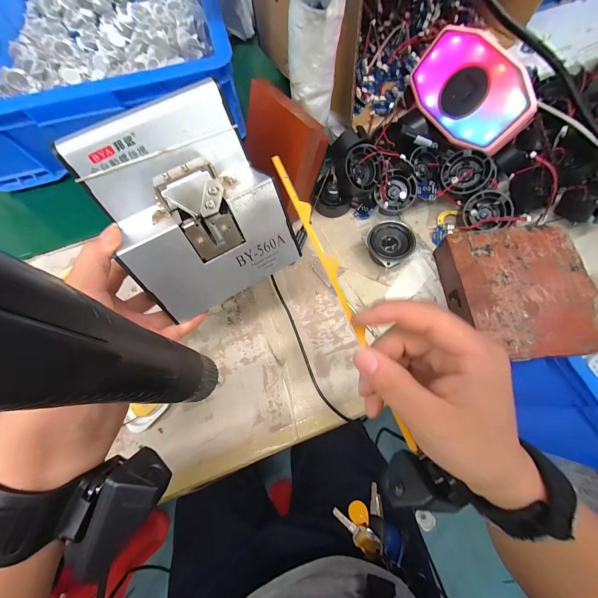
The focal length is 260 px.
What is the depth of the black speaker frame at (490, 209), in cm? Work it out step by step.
Edges: (460, 211), (514, 211)
Physical span: about 6.5 cm
Span in pixels = 514 - 460 = 54 px
Depth = focal length * physical span / span in pixels = 260 * 6.5 / 54 = 31.3 cm
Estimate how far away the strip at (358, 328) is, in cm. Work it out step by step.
Edges: (278, 156), (416, 448)
Physical span: about 19.5 cm
Span in pixels = sqrt((416 - 278)^2 + (448 - 156)^2) = 323 px
Depth = focal length * physical span / span in pixels = 260 * 19.5 / 323 = 15.7 cm
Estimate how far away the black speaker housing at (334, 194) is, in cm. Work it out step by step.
Edges: (332, 170), (332, 218)
Physical span: about 6.5 cm
Span in pixels = 218 - 170 = 48 px
Depth = focal length * physical span / span in pixels = 260 * 6.5 / 48 = 35.2 cm
